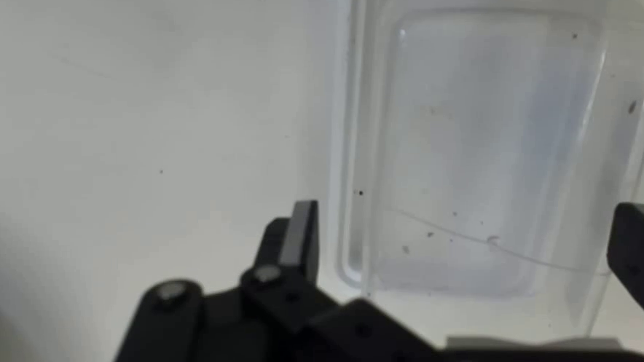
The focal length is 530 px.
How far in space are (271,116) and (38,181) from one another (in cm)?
12.1

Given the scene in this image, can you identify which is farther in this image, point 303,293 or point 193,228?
point 193,228

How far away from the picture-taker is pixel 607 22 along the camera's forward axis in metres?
0.20

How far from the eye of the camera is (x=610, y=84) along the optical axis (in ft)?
0.70

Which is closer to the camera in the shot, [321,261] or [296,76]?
[296,76]

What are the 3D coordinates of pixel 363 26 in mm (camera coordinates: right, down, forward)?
(17, -62, 213)

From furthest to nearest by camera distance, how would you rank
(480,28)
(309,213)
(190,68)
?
(190,68), (480,28), (309,213)

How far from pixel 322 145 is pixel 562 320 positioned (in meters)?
0.16

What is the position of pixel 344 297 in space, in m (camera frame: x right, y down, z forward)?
(0.012, 0.060, 0.277)

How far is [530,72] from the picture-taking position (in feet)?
0.70

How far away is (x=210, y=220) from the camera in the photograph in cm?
26.9

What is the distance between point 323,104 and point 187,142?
65 mm

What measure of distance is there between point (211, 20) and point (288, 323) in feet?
0.51

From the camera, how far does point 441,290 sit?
269 millimetres

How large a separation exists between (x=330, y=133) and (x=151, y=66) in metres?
0.08

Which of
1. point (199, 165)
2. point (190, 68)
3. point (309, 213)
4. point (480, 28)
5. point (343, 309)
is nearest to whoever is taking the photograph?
point (343, 309)

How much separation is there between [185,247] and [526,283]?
0.17m

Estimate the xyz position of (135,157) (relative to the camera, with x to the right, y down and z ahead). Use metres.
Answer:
(-0.086, -0.011, 0.256)

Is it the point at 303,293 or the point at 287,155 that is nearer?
the point at 303,293

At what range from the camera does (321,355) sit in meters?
0.09

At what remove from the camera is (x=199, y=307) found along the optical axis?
107 millimetres

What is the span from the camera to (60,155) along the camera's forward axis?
0.26 meters

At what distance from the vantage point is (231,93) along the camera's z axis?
0.23 meters
